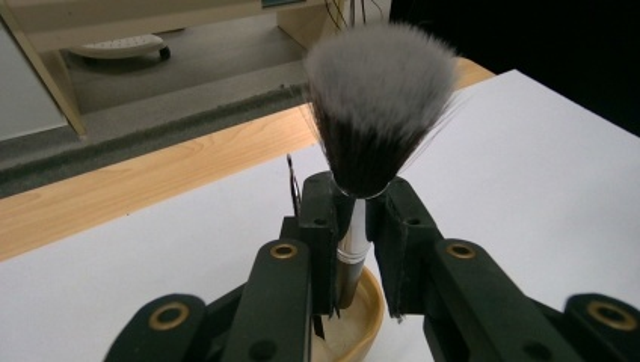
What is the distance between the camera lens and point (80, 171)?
1.133 metres

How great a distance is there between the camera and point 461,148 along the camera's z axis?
1.296 feet

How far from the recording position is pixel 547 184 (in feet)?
1.189

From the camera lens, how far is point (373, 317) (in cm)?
17.9

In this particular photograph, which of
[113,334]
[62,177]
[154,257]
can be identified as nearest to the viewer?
[113,334]

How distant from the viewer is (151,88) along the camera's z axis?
58.06 inches

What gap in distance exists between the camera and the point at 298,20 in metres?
1.773

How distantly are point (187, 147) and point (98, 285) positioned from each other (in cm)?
18.4

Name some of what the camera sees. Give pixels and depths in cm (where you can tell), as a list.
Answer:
- makeup brush [355, 227]
- white table [544, 166]: 38.3 cm
- small tan cup [355, 325]

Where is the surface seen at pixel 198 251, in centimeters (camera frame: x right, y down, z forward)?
(-10.4, 6.0, 27.9)

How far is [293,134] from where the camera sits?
419 millimetres

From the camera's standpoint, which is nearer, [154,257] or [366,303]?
[366,303]

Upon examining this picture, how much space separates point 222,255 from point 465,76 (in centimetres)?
48.8

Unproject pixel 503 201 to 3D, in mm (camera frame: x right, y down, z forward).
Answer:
(192, 21, 342)

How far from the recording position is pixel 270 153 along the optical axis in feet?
1.293

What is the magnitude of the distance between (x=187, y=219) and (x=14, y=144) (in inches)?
50.18

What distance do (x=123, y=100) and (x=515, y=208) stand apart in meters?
1.543

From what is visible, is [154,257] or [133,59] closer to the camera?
[154,257]
